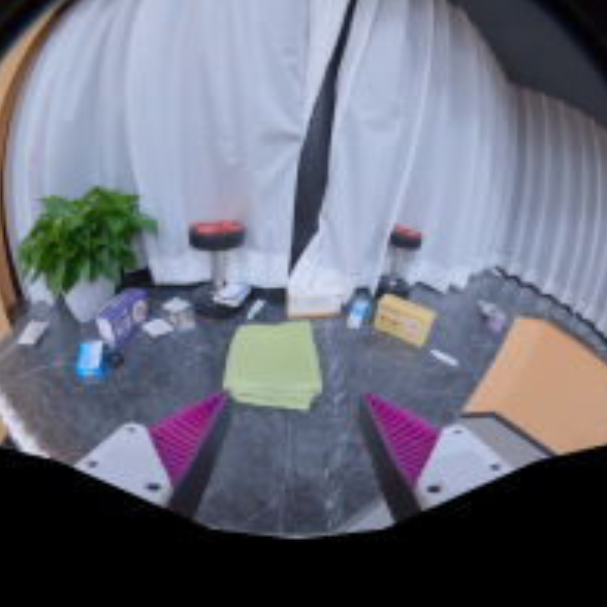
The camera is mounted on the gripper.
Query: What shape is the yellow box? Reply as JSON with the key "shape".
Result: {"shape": "rectangular"}
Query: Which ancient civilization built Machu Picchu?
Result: Machu Picchu was built by the Inca civilization.
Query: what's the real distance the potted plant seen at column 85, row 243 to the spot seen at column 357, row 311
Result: 79.1 cm
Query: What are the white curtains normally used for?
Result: They are normally used to cover windows or screen off an area.
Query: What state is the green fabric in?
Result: It is neatly folded and lying flat.
